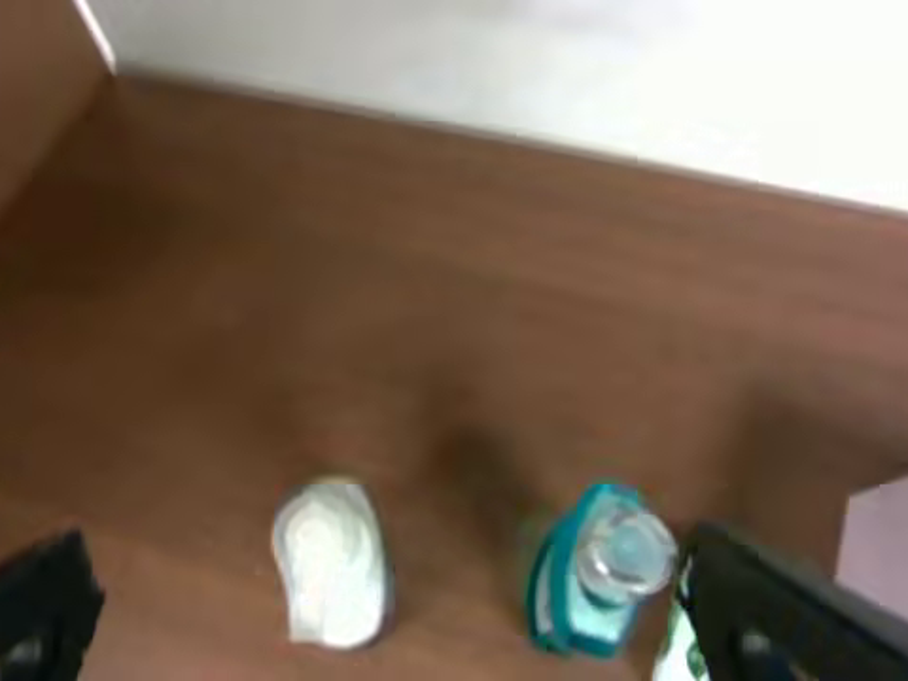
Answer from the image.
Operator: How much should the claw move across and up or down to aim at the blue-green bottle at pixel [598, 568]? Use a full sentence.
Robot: For the TCP to aim directly at the blue-green bottle at pixel [598, 568], the required in-plane correction is 7.6 cm right and 10.6 cm down.
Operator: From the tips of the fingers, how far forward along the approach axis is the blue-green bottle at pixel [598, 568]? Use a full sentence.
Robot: Counting only the direction the gripper points, the blue-green bottle at pixel [598, 568] is ahead of the jaw tips by 9.9 cm.
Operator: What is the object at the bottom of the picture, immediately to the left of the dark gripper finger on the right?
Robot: It is a teal bottle with a clear, rounded cap.
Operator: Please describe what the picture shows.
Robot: The picture shows a blurry view from above of a brown wood-like surface holding a whitish object and a few other small items, with dark gripper fingers at the lower left and right and a pale area along the top.
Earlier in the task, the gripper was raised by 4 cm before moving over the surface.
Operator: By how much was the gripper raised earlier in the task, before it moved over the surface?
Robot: The gripper was raised by 4 cm.
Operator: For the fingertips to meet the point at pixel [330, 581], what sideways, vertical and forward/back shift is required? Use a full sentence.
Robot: The three-part move needed to put the fingertips on the point at pixel [330, 581] is 2.9 cm left, 13.5 cm down and 12.0 cm forward.
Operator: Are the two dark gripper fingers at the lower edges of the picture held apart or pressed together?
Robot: Held apart.
